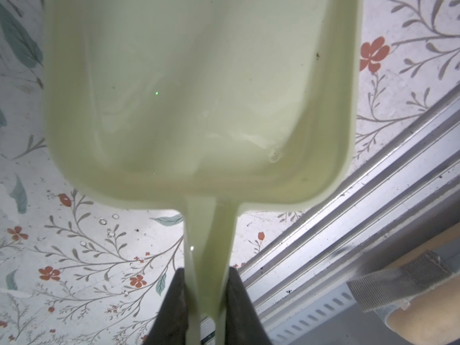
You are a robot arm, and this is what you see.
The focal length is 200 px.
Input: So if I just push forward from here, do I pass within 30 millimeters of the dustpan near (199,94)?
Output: no
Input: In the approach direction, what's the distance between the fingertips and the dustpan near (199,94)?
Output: About 4.4 centimeters, forward only.
